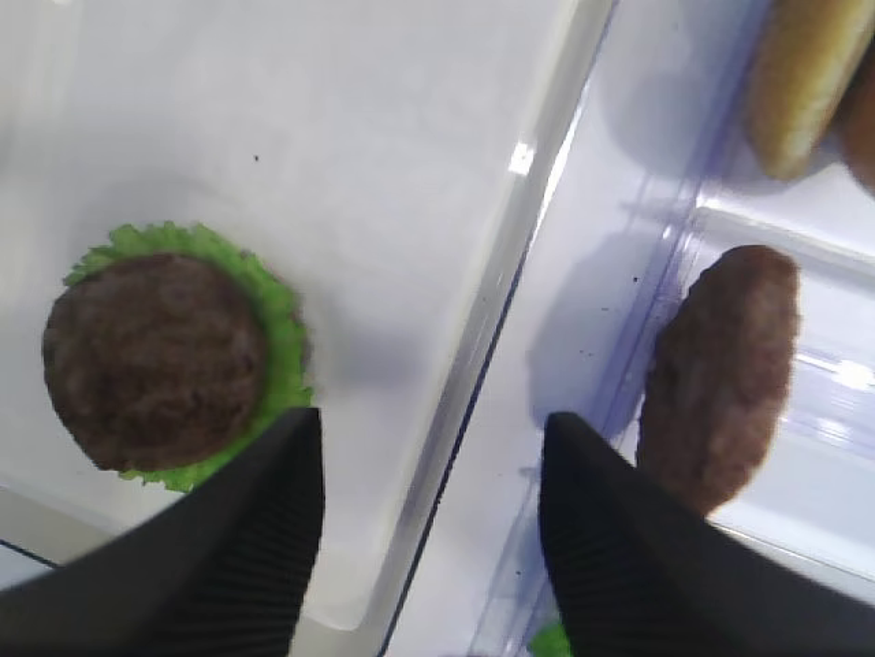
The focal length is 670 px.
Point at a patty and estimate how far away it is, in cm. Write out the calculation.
Position in the image: (156, 348)
Opposite edges: (55, 408), (255, 317)
Size in pixels = sqrt((255 - 55)**2 + (408 - 317)**2) = 220 px
True size ~ 8.6 cm
Distance from the camera = focal length * true size / size in pixels = 670 * 8.6 / 220 = 26.2 cm
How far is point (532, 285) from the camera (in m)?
0.283
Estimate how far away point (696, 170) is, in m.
0.268
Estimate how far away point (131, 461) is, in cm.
27.7
